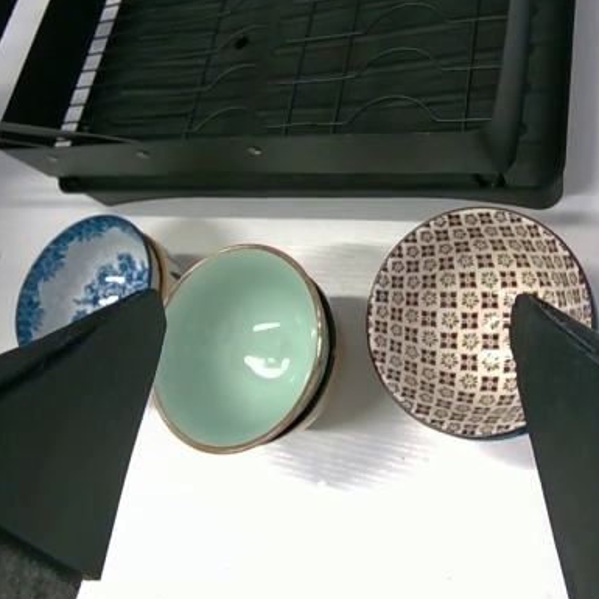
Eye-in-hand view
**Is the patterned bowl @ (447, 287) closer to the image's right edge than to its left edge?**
Yes.

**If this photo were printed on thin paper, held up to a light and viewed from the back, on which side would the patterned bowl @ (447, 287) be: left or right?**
Left.

